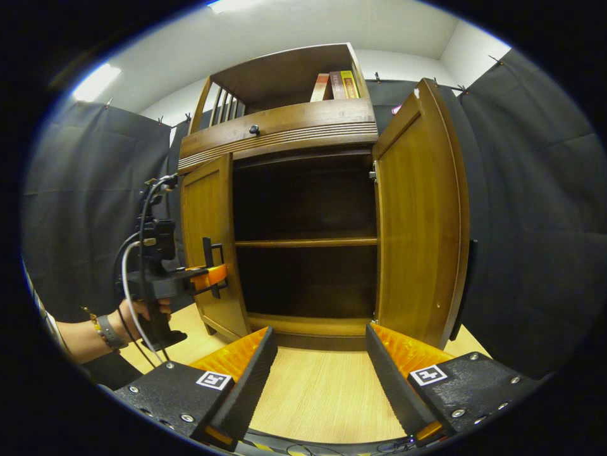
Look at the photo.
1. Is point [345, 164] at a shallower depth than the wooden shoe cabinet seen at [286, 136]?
No
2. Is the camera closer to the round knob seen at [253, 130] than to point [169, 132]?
Yes
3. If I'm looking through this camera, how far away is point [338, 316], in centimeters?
About 58.3 cm.
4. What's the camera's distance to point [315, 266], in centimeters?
The depth is 90.1 cm.
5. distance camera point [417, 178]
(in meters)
Maybe 0.200 m.
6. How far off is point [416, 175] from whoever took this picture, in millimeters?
Around 203 mm.
